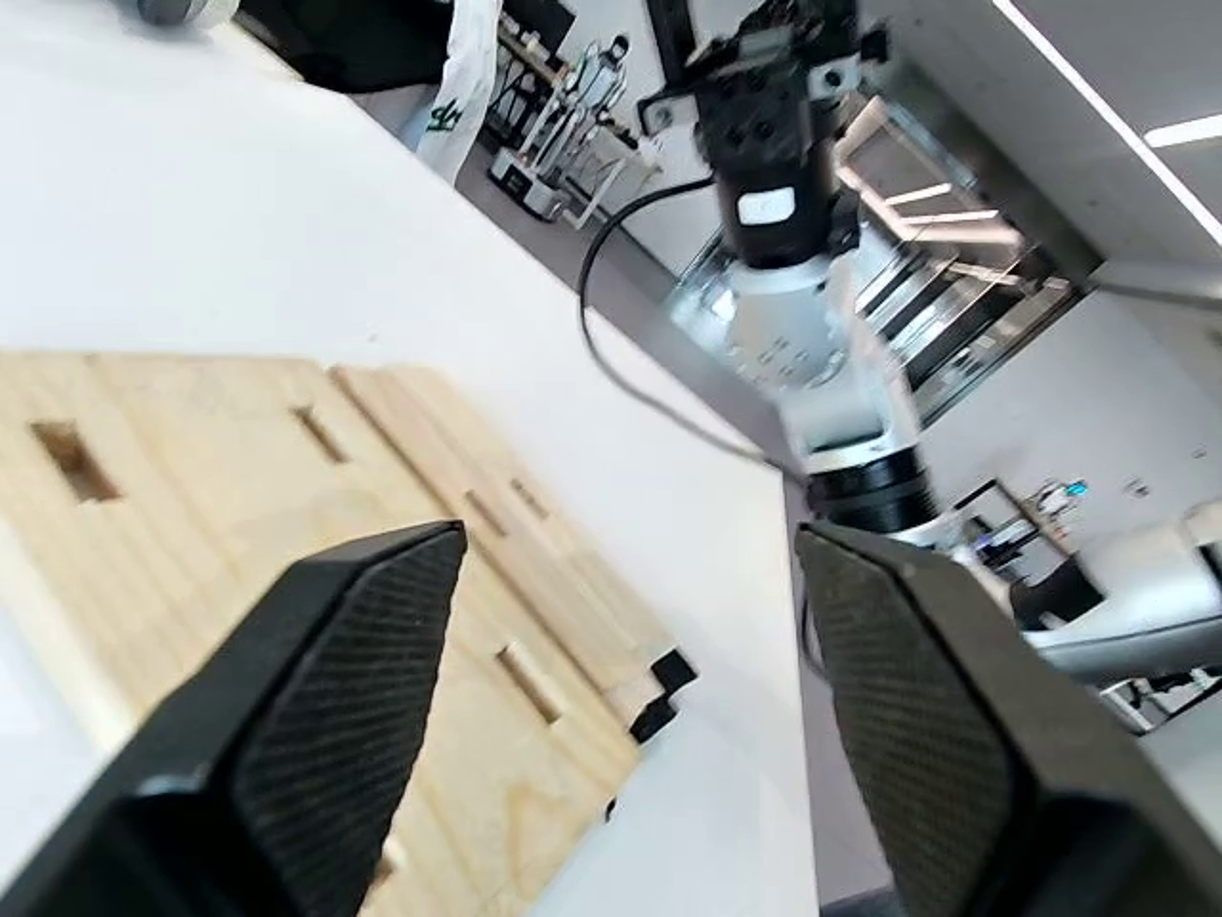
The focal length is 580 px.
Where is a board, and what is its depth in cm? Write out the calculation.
Pixel: (541, 553)
Opposite edges: (388, 369), (663, 698)
Size in pixels = sqrt((663 - 388)^2 + (698 - 369)^2) = 429 px
Physical size: about 22.6 cm
Distance = focal length * physical size / size in pixels = 580 * 22.6 / 429 = 30.6 cm
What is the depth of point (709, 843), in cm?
25.8
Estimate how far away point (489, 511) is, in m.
0.288
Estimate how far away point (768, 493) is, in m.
0.649
